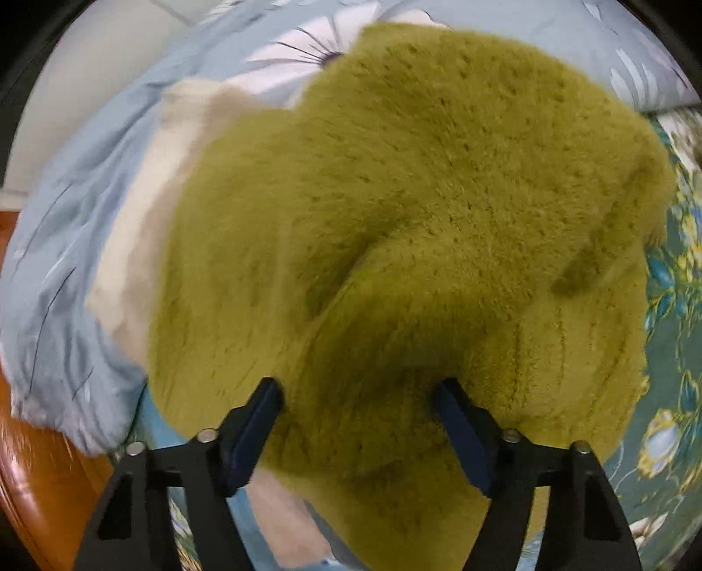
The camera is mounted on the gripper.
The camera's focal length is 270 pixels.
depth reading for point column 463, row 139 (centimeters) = 9
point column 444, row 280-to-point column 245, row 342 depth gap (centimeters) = 4
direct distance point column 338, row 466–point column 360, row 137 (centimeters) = 15
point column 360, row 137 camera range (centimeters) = 10
